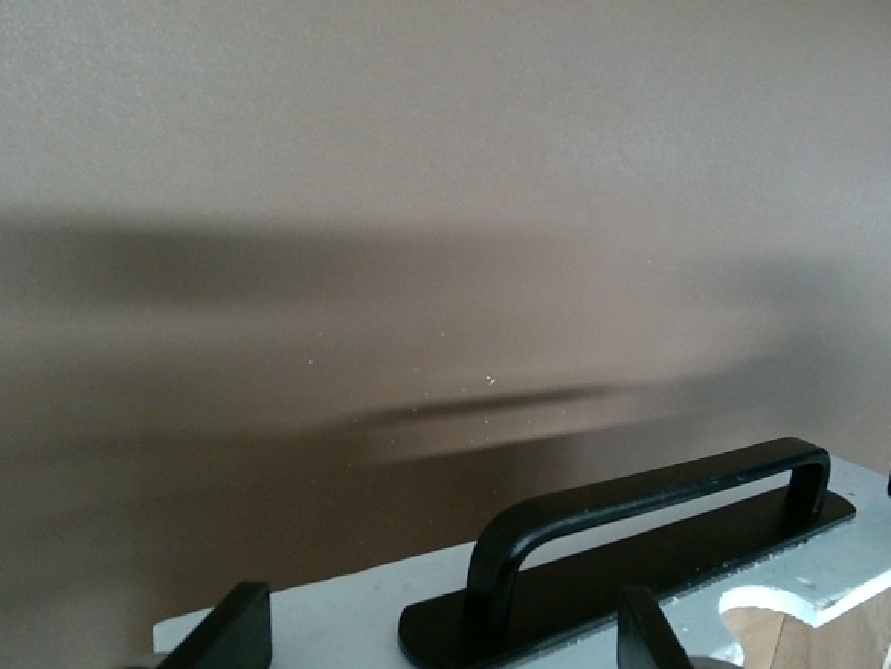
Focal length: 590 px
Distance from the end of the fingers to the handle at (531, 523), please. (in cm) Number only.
3.2
